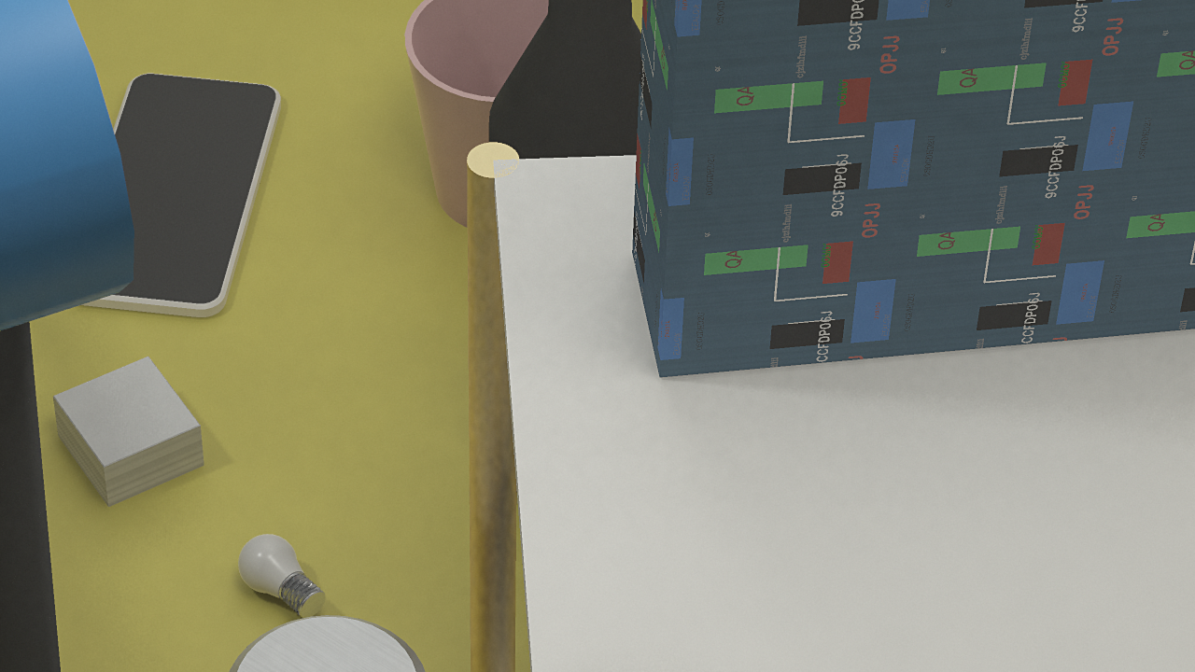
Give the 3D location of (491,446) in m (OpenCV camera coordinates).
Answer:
(-0.038, 0.040, 1.204)

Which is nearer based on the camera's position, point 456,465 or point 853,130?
point 853,130

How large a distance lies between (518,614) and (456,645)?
0.030m

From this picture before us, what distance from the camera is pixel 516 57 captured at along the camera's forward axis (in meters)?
1.532

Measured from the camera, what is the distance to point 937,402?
3.423ft

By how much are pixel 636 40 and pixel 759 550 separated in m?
0.322

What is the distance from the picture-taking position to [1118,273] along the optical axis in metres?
1.044

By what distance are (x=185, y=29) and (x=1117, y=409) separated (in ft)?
2.298

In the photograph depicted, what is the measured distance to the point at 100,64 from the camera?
1.600 metres

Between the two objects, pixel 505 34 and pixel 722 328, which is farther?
pixel 505 34

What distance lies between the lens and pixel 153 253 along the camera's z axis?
4.920 feet

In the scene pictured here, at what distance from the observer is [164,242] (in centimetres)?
150.5

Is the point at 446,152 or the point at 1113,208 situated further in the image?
the point at 446,152

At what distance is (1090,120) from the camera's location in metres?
0.994

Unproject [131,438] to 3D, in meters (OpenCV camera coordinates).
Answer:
(-0.194, 0.043, 1.398)

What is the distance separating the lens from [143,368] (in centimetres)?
142.6

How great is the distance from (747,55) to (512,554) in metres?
0.346
